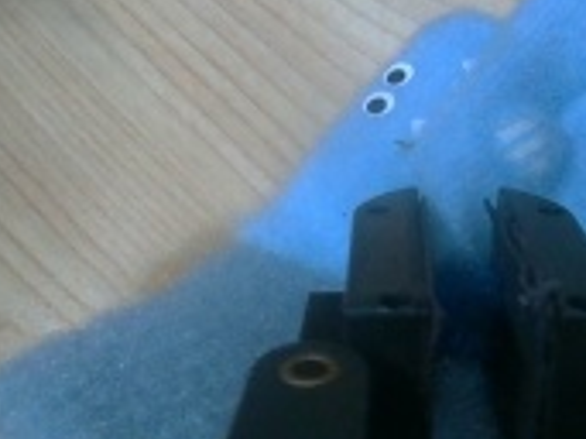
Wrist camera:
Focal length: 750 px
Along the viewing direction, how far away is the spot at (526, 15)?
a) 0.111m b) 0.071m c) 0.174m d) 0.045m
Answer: a
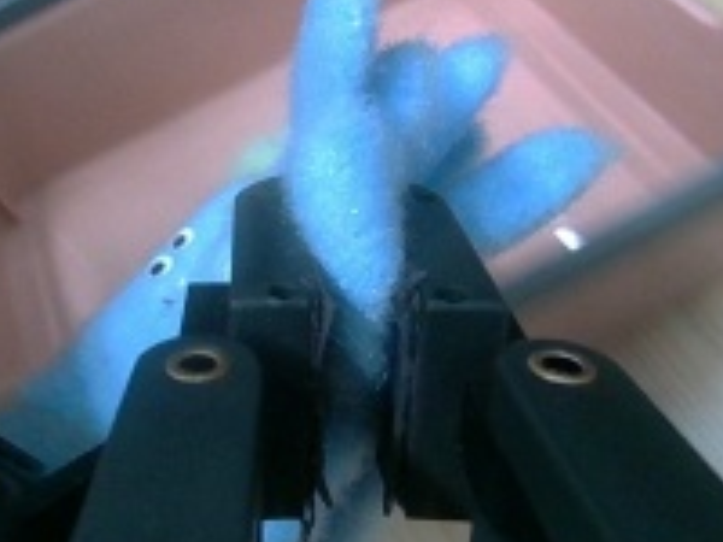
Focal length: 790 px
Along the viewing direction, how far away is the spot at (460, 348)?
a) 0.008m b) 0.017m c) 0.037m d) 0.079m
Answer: d
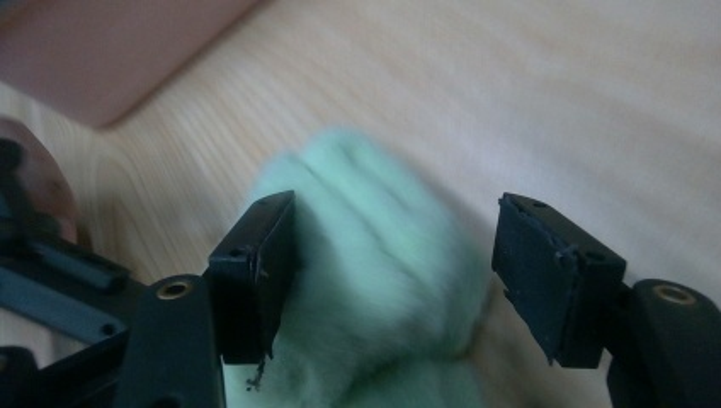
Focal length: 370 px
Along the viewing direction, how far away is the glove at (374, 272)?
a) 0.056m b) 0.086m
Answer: b
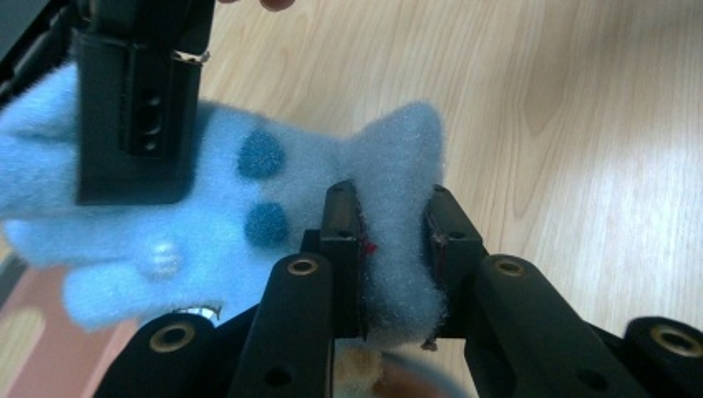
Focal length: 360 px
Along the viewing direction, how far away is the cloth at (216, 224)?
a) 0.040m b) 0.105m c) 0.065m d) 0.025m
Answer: b
